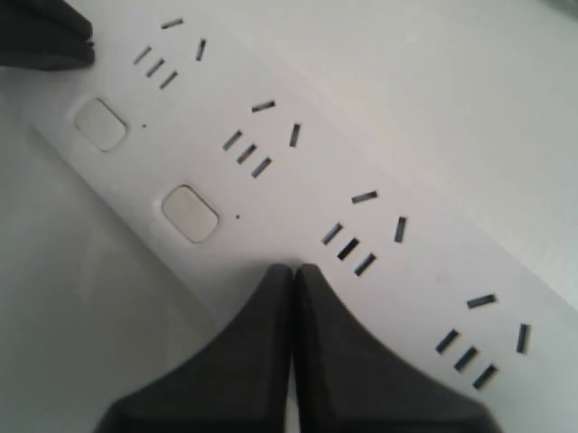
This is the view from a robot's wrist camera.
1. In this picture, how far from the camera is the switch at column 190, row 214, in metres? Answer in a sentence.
The range from the camera to the switch at column 190, row 214 is 0.132 m.
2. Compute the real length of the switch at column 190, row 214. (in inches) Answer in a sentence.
The estimated length of the switch at column 190, row 214 is 0.7 in.
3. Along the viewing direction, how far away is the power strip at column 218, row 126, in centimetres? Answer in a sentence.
The power strip at column 218, row 126 sits 13.5 cm from the camera.
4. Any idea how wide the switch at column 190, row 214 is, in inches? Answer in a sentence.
A gripper closing on the switch at column 190, row 214 needs an opening of about 0.4 in.
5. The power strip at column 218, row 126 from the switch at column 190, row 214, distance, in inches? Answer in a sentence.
In the real scene, the power strip at column 218, row 126 and the switch at column 190, row 214 are separated by 1.1 in, point to point.
